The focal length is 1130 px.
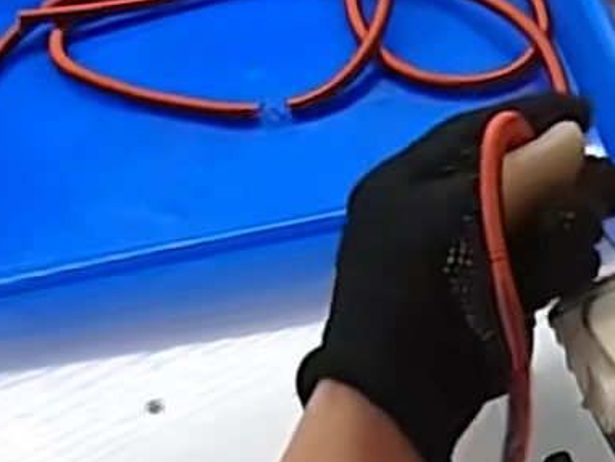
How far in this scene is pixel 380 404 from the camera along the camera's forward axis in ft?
1.096

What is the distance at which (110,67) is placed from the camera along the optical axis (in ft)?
1.849

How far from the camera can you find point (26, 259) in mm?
501

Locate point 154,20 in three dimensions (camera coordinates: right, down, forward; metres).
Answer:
(-0.078, -0.107, 0.591)

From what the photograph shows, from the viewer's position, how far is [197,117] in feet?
1.766

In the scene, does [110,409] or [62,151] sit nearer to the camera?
[110,409]

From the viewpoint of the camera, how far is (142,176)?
20.63 inches

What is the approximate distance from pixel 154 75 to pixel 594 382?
290mm

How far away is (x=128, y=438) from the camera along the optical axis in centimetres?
44.6

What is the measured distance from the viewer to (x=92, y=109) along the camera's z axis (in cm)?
54.7

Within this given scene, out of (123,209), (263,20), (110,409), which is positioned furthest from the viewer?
(263,20)

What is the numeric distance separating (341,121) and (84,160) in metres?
0.120

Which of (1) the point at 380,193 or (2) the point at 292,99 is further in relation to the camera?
(2) the point at 292,99

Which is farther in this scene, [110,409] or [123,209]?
[123,209]

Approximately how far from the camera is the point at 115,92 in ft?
1.810

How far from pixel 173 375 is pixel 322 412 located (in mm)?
131

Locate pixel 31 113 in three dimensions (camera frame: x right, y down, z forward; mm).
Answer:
(-131, -55, 550)

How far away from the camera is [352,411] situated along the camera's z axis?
1.081ft

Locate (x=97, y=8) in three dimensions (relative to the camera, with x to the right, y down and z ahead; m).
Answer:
(-0.107, -0.113, 0.594)

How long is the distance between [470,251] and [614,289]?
2.07 inches

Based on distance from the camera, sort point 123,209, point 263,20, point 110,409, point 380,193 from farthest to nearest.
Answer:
point 263,20
point 123,209
point 110,409
point 380,193
